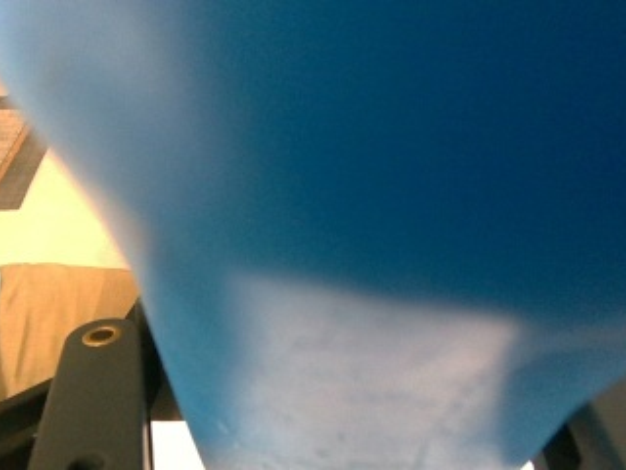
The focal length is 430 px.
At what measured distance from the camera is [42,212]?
3.876 ft

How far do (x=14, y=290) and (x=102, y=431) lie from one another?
377 mm

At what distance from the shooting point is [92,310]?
370 mm

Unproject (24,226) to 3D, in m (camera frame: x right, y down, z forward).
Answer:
(-0.821, -0.025, 1.146)

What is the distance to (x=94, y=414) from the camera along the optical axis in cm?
5.8

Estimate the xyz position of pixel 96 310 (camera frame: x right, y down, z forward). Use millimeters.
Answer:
(-196, 68, 372)

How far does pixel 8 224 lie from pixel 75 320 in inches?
40.70

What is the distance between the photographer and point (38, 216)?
1173mm

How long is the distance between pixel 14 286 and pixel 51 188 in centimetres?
105.7

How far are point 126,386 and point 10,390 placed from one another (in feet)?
1.14

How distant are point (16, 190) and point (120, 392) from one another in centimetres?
147.5

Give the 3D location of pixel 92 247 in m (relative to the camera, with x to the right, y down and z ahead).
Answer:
(-0.596, 0.034, 1.108)

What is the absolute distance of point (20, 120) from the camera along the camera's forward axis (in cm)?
143.0

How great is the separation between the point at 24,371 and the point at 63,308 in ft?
0.19

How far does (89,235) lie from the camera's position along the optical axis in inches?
44.60

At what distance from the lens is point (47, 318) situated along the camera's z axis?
349 millimetres

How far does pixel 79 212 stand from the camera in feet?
3.89

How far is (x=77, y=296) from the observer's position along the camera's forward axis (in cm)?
37.1
